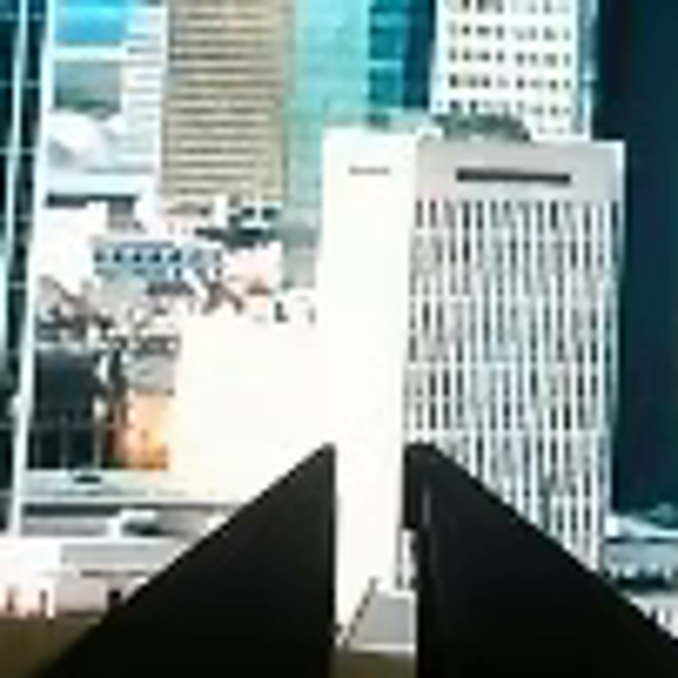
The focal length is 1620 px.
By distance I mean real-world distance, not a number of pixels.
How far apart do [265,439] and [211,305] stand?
3.3cm

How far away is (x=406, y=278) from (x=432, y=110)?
3.9 cm

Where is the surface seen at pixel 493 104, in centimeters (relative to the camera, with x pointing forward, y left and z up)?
(36.5, -3.5, 5.3)

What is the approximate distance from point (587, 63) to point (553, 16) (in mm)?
13

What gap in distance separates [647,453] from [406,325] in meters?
0.061

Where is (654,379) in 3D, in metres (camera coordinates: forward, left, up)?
(0.362, -0.070, -0.009)

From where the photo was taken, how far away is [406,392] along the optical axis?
366mm

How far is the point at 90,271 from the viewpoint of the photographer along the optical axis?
1.223ft

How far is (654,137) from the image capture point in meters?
0.362

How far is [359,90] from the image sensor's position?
0.368 meters

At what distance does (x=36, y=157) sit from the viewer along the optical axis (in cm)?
37.5

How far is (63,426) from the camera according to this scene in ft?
1.226

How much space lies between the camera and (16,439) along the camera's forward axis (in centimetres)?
37.5

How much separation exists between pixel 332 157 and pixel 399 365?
0.164ft

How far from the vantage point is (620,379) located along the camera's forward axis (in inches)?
14.26

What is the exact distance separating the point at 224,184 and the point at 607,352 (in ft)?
0.311

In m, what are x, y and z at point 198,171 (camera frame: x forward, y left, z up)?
(0.371, 0.033, 0.039)

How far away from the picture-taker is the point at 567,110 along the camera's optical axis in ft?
1.193
